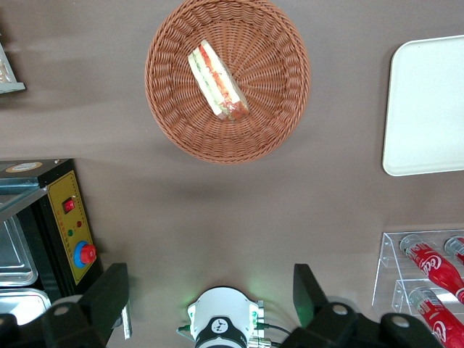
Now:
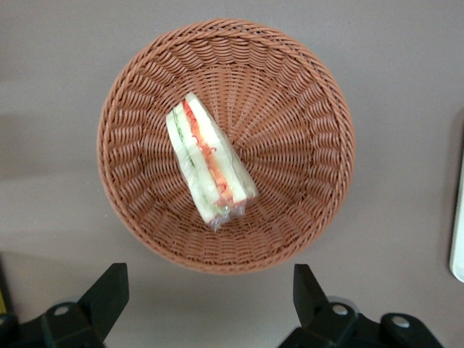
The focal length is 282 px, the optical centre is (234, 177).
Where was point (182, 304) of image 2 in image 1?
[199, 194]
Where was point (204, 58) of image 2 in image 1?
[212, 16]
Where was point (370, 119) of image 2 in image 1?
[325, 58]
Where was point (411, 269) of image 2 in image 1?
[356, 167]
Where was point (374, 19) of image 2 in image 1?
out of view
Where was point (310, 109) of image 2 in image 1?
[283, 51]
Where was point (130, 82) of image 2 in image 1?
[165, 32]
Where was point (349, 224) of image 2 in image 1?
[313, 134]
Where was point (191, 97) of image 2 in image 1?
[204, 42]
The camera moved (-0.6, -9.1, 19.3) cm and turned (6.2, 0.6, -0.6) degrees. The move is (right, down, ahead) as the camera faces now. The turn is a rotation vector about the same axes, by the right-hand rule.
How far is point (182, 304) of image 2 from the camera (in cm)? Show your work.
In image 1: (199, 194)
Lens distortion: small
With the camera's turn undone = (199, 194) rotated by (-6.2, -0.6, 0.6) degrees = (195, 225)
Disparity in y = 225 - 304 = -79 px
Pixels from centre = 225 - 177 = 48 px
Depth = (focal length × move down - pixels from centre × move ahead) / disparity = (282 × (-9.1) - 48 × 19.3) / (-79) = (-2566.2 - 926.4) / (-79) = -3492.6 / (-79) = 44.2 cm
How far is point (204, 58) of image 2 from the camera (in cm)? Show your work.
In image 1: (212, 16)
Lens distortion: small
With the camera's turn undone = (212, 16) rotated by (-6.2, -0.6, 0.6) degrees = (212, 54)
Disparity in x = 212 - 204 = 8 px, too small to triangulate
Depth by eye ≈ 32.1 cm
